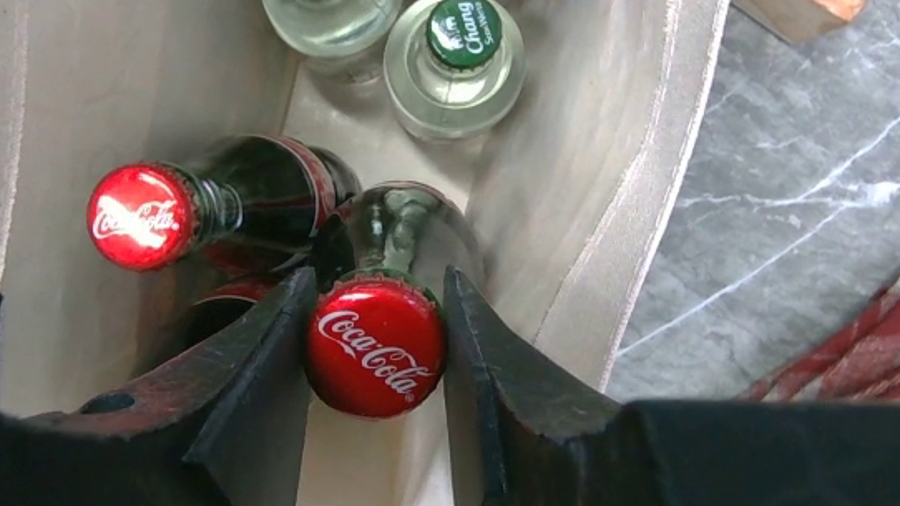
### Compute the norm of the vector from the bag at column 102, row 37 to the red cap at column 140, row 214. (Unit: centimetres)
7.6 centimetres.

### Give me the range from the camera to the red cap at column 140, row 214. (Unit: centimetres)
15.9 centimetres.

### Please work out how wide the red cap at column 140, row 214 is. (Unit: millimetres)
26 millimetres.

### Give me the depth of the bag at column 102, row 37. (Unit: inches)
8.0 inches.

